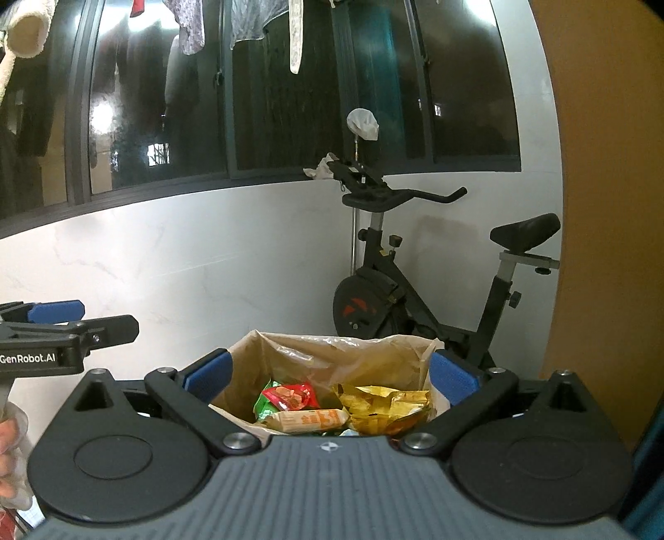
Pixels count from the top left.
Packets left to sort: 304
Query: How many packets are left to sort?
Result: There are 304 packets left to sort.
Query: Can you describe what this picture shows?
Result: A black gripper with blue pads faces an open, bag-lined container of wrapped packets, with an exercise bike and a row of dark windows behind it.
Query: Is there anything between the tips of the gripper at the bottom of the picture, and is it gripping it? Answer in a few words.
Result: Lined container between them, grip unclear
Query: How do the black exercise bike at pixel 398,290 and the spot at 508,393 compare, which is closer to the camera?
Result: The spot at 508,393
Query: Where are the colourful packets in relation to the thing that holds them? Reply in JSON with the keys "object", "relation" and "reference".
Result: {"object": "colourful packets", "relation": "in", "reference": "container lined with a tan plastic bag"}
